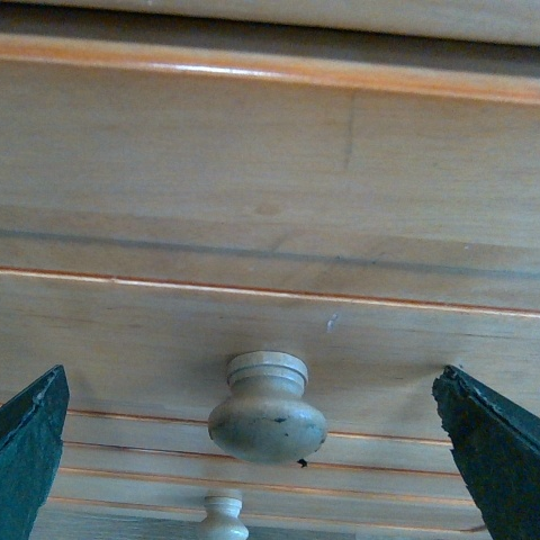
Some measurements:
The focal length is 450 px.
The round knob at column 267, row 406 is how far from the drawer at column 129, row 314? 32 millimeters.
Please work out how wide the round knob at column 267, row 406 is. 21 millimeters.
